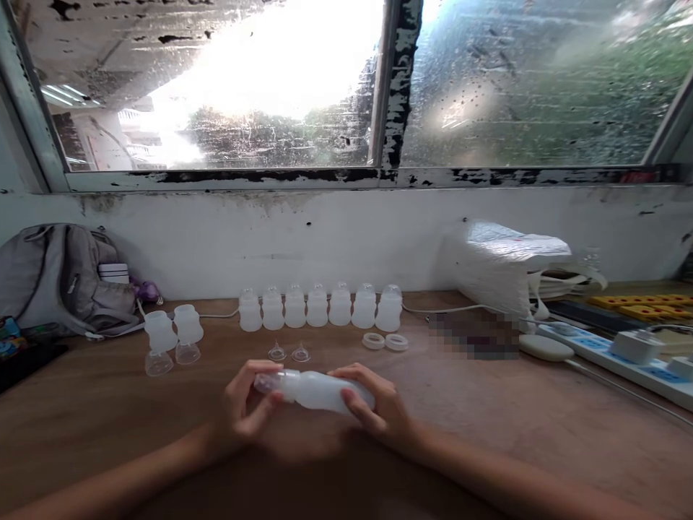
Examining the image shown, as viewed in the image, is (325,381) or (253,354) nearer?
(325,381)

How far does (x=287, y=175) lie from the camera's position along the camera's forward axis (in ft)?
2.016

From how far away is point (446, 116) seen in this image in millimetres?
750

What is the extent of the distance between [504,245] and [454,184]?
345mm

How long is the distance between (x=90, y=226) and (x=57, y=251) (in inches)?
4.82

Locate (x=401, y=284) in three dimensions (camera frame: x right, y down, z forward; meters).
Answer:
(0.162, 0.105, 0.811)

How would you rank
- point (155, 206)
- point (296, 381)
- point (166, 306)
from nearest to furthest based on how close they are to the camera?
point (296, 381) < point (155, 206) < point (166, 306)

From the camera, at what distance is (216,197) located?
1.781ft

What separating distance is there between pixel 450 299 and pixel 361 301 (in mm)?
370

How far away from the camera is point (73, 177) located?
44.6 centimetres

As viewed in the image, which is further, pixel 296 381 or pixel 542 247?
pixel 542 247

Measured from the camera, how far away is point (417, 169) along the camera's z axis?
781 millimetres

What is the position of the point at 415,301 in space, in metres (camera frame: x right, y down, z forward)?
(0.188, 0.160, 0.752)

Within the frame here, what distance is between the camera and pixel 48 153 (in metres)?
0.398

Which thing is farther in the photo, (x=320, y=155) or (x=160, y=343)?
(x=320, y=155)

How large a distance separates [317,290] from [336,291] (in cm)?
4.5

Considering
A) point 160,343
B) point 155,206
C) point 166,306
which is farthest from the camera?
point 166,306

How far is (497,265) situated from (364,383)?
0.453 metres

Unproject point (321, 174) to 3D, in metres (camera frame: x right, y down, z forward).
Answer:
(-0.075, -0.316, 0.646)

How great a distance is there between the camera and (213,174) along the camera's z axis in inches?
21.71

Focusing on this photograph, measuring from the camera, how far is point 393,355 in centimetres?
48.2

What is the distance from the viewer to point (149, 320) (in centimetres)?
36.8

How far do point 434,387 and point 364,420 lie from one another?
200 mm
